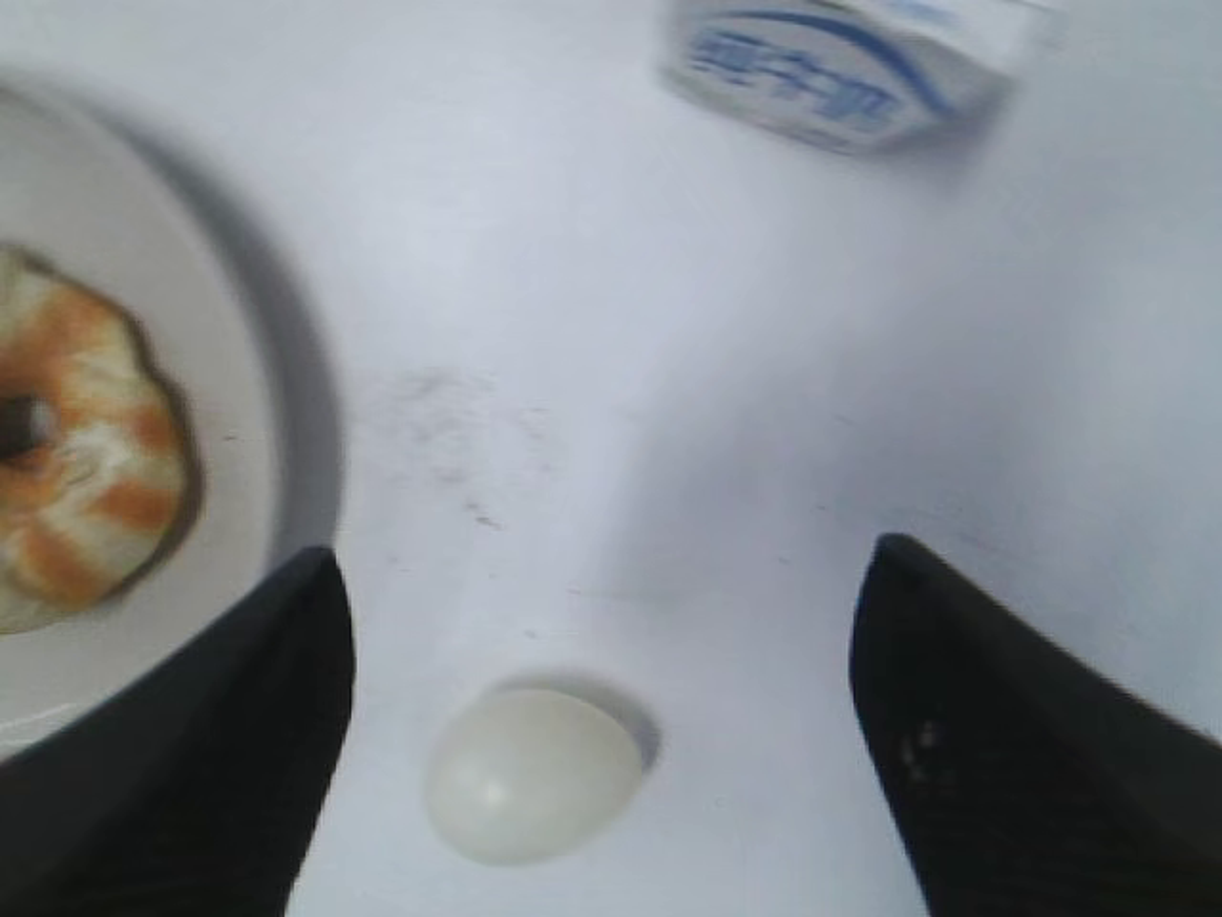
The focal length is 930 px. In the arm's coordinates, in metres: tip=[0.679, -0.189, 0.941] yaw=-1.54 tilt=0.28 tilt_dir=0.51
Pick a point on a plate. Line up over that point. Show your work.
Plate: pixel (212, 383)
Where the gripper would land: (664, 418)
Offset right in the image ≈ -0.130 m
Offset up in the image ≈ 0.011 m
Image right, in the arm's axes = (cos(yaw), sin(yaw)) = (cos(-1.54), sin(-1.54)) = (0.031, -1.000)
Image up, in the arm's axes = (-sin(yaw), cos(yaw)) = (1.000, 0.031)
Move = offset right · image right + offset up · image up = -0.130 · (0.031, -1.000) + 0.011 · (1.000, 0.031) = (0.007, 0.130) m
New position = tip + move = (0.679, -0.189) + (0.007, 0.130) = (0.686, -0.059) m
Length of the move = √(0.007² + 0.130²) = 0.130 m
Lined up before the move (within 0.02 m)? 0.130 ≥ 0.02, so no
